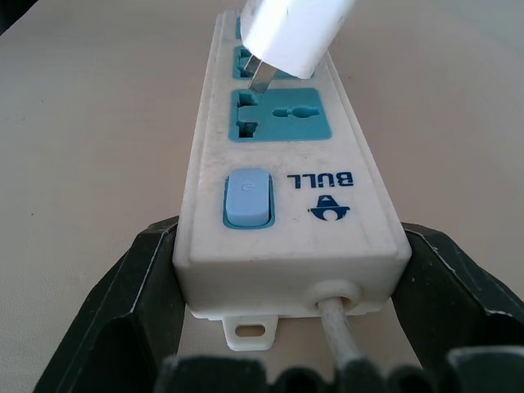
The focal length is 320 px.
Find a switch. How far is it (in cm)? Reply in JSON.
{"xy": [247, 197], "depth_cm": 8.0}
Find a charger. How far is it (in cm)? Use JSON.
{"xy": [295, 28], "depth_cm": 8.7}
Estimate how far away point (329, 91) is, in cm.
12.0
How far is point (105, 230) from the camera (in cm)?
12.6
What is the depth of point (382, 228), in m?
0.077
